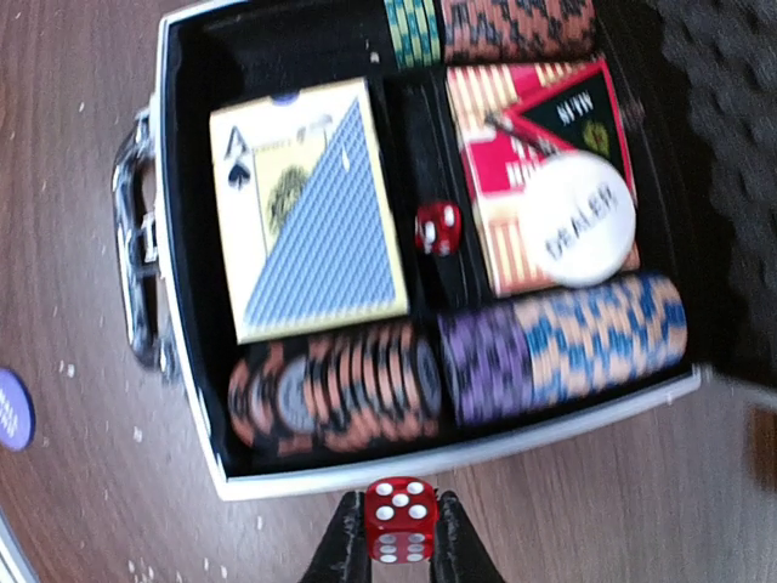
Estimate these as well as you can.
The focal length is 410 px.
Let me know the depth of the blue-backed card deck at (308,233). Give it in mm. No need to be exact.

144

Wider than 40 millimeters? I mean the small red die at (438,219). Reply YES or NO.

NO

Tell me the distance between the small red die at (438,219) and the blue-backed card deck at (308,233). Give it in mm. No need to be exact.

48

